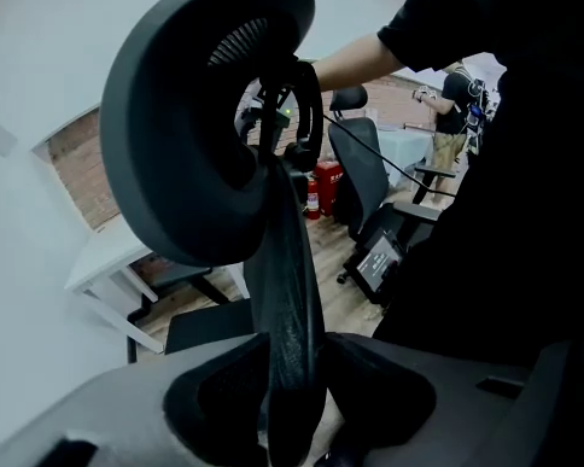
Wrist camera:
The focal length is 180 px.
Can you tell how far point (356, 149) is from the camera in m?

About 0.84m.

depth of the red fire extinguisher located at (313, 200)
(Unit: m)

About 1.80m.

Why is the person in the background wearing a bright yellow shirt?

The person in the background is wearing a black shirt, not a yellow one.

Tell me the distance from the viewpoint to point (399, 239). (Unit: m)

About 0.71m.

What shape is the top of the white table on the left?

Flat and rectangular

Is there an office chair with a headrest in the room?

Yes, there is a dark office chair with a headrest.

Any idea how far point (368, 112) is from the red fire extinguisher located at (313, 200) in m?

About 1.25m.

